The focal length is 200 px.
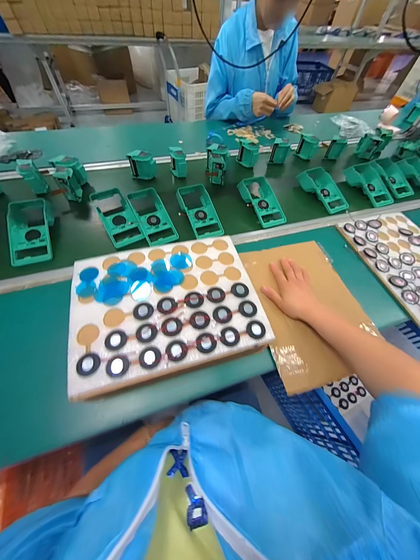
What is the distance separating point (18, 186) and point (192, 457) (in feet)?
3.084

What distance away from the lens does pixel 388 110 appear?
1.015 meters

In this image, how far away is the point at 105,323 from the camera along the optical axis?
33.5 cm

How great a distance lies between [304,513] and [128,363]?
0.253 meters

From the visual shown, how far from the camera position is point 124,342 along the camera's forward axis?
31.8 cm

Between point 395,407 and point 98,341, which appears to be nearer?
point 395,407

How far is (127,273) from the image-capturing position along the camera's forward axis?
0.383 m

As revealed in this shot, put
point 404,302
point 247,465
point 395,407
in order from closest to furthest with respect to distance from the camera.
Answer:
1. point 247,465
2. point 395,407
3. point 404,302

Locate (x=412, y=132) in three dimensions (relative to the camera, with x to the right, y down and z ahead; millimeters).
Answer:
(1054, -768, 1032)

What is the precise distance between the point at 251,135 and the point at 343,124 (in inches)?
20.51

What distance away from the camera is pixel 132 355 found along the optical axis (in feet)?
1.005

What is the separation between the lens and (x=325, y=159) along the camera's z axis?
86.2 cm

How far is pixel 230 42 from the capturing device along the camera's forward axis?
0.843 metres

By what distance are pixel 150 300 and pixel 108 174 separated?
0.587 meters

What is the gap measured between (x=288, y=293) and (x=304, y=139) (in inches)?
28.68

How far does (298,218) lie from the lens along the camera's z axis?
75.4cm

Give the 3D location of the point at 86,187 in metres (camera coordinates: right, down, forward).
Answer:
(-0.406, -0.304, 0.655)

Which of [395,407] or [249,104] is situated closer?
[395,407]

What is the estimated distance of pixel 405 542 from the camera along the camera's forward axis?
13.1cm

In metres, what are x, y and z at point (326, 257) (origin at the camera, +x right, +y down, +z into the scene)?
(0.312, -0.061, 0.531)

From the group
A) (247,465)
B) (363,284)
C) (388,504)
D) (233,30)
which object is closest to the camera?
(388,504)

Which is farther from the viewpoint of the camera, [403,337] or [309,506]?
[403,337]

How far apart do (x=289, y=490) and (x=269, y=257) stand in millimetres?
426
